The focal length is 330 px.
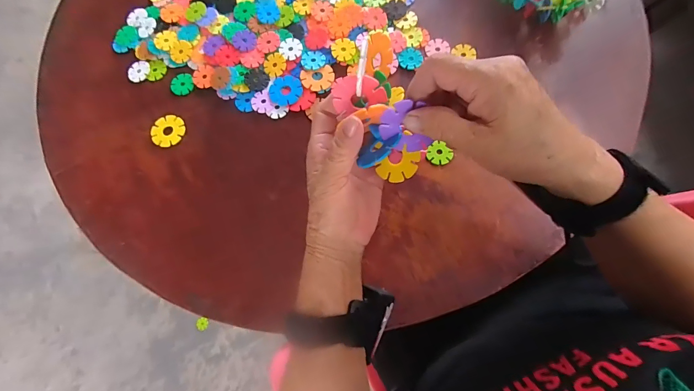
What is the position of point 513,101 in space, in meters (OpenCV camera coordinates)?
(0.098, -0.055, 0.197)

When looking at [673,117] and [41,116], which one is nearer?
[41,116]

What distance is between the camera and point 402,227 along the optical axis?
0.373 meters

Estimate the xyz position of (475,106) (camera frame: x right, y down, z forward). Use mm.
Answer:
(80, -55, 208)

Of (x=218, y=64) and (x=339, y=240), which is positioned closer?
(x=339, y=240)

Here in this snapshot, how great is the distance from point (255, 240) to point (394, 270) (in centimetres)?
16.1

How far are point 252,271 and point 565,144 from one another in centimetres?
31.6

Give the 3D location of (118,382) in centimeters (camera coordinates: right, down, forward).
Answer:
(-57.3, 46.9, 84.0)

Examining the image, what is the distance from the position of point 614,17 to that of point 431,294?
423 mm

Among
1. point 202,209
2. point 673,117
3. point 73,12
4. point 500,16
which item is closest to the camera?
point 202,209

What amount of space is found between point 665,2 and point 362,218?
3.268ft

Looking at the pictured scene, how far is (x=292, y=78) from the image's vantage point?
432mm

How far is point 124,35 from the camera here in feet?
1.542

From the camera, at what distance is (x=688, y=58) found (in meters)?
0.762

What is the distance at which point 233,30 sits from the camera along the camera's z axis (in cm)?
44.6

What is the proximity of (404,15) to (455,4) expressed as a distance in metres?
0.075

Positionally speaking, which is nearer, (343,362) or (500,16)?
(343,362)

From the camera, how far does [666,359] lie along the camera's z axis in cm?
18.4

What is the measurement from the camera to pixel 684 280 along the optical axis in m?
0.222

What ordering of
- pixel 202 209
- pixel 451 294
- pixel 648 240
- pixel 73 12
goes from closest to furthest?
pixel 648 240 → pixel 451 294 → pixel 202 209 → pixel 73 12

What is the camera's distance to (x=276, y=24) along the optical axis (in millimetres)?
452

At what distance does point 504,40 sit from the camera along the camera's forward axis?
0.431 meters

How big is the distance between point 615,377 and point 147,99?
542mm
